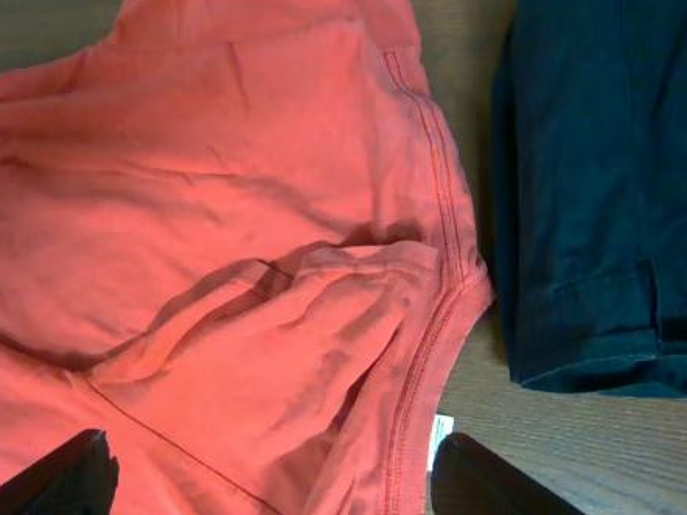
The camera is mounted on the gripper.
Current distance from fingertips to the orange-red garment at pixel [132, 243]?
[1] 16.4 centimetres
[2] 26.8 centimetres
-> [2]
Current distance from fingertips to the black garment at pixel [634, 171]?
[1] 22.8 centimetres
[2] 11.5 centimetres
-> [1]
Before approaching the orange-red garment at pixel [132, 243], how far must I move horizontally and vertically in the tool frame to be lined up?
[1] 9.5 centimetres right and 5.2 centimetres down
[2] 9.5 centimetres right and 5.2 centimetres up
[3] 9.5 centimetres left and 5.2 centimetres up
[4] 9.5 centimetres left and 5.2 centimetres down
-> [4]
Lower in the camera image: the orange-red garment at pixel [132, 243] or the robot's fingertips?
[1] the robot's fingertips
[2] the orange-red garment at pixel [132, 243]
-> [1]
